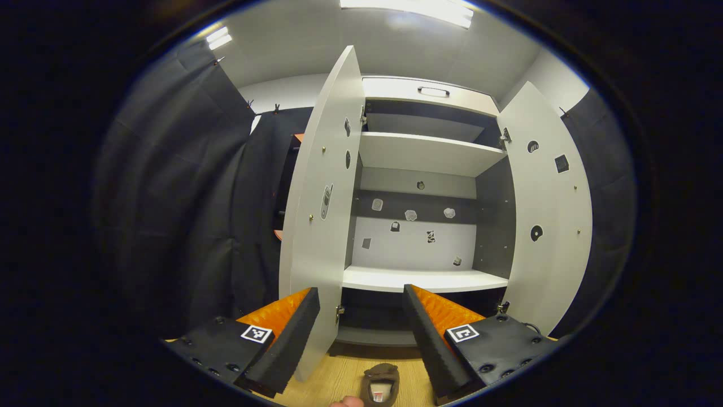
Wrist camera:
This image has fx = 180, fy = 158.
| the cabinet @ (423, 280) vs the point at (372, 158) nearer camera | the cabinet @ (423, 280) |
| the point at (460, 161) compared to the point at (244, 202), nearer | the point at (460, 161) |
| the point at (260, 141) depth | 0.92 m |
